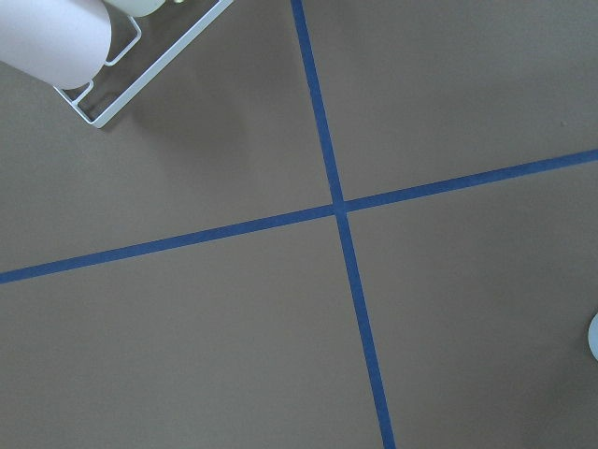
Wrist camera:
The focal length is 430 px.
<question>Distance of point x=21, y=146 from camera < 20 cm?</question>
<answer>No.</answer>
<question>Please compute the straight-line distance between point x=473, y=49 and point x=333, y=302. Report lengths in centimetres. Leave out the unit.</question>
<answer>25.8</answer>
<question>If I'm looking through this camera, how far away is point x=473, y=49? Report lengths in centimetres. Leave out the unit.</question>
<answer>38.7</answer>
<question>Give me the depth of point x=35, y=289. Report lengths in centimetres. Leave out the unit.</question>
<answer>40.1</answer>
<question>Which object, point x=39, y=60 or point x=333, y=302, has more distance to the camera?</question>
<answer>point x=333, y=302</answer>
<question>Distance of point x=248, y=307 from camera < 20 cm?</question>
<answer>No.</answer>
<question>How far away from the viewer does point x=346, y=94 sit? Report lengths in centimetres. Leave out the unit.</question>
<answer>39.2</answer>
